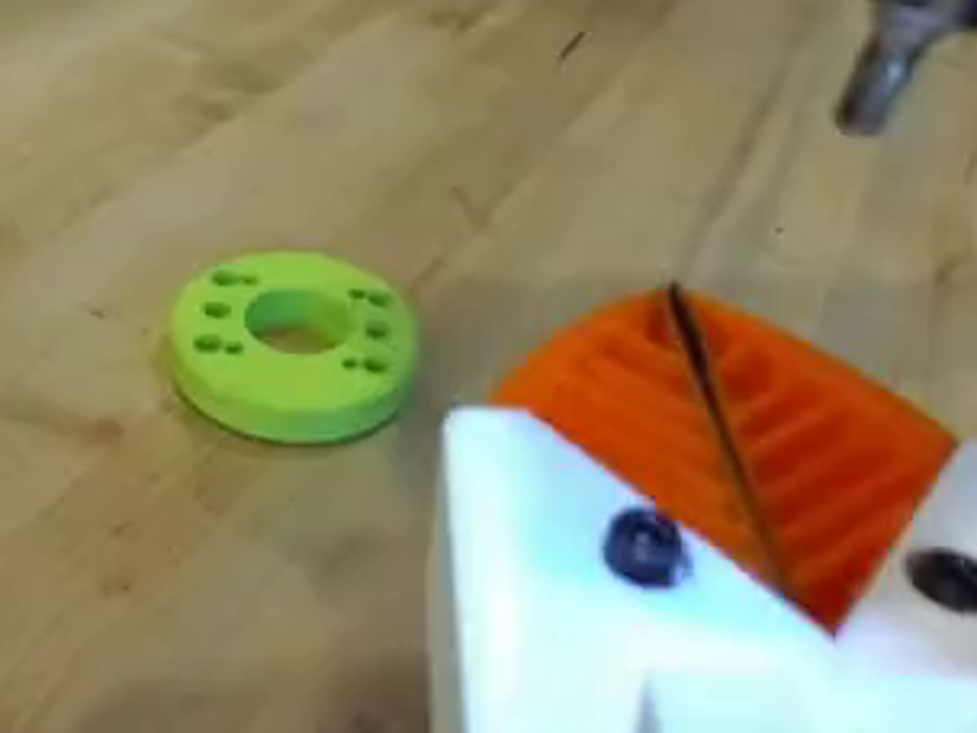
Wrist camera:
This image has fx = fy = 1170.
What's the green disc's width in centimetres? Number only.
8.5
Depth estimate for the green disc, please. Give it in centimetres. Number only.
43.6
